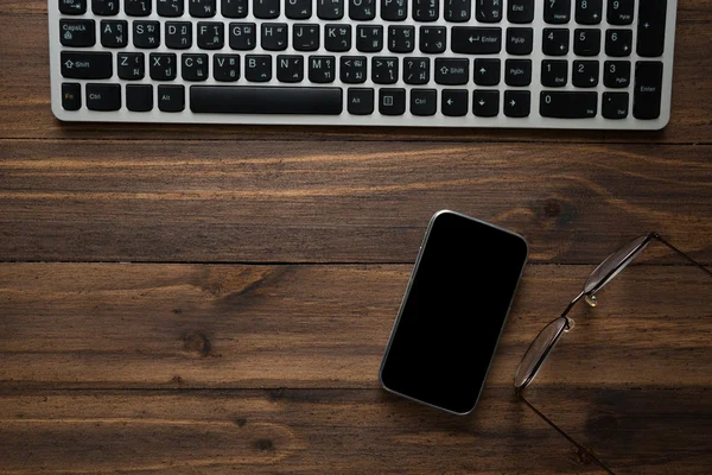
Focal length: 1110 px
Estimate how far from the lens the black smartphone @ (453, 312) is. [m]
Answer: 0.670 meters
Length of the straight line joining the black smartphone @ (453, 312) and the keyboard key @ (265, 100)? [m]
Answer: 0.170 meters
Does the gap between the lens and the keyboard key @ (265, 100) exceed 1 meter?
Answer: no
Calculate the distance from the surface at (195, 360) to the surface at (120, 348). [m]
Answer: 0.046 meters
